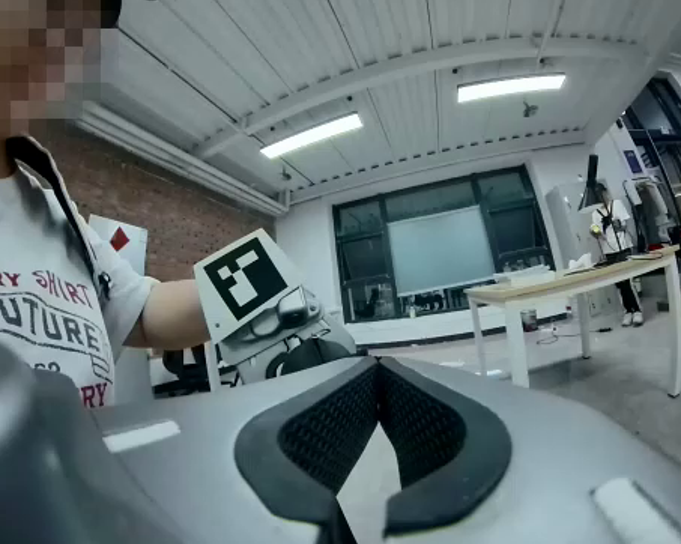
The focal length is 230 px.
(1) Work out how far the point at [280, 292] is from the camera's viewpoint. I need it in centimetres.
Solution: 19.3
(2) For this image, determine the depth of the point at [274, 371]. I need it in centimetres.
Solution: 20.4
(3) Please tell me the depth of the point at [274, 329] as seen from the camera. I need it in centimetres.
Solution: 20.1
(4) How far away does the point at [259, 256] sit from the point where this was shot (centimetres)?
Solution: 19.0
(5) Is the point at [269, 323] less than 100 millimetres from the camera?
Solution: No
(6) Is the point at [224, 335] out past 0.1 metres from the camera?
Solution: Yes
